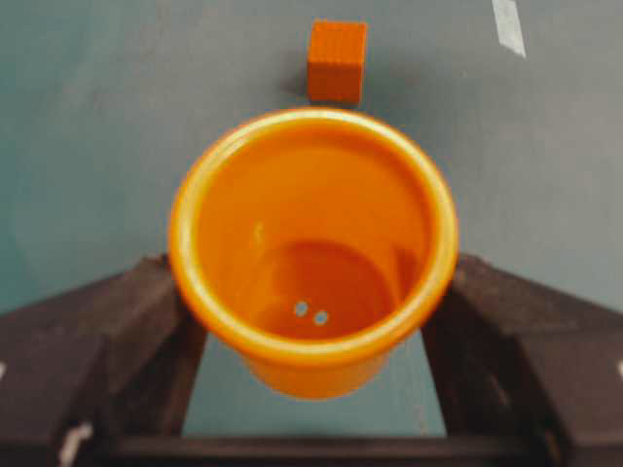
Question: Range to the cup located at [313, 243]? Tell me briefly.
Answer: The cup located at [313, 243] lies at roughly 6.2 inches from the camera.

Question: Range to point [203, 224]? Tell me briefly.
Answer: Point [203, 224] lies at roughly 4.9 inches from the camera.

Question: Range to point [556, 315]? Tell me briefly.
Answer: Point [556, 315] lies at roughly 3.5 inches from the camera.

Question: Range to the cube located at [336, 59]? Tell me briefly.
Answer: The cube located at [336, 59] lies at roughly 10.4 inches from the camera.

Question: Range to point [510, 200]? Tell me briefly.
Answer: Point [510, 200] lies at roughly 9.9 inches from the camera.

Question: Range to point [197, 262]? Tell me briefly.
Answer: Point [197, 262] lies at roughly 4.5 inches from the camera.

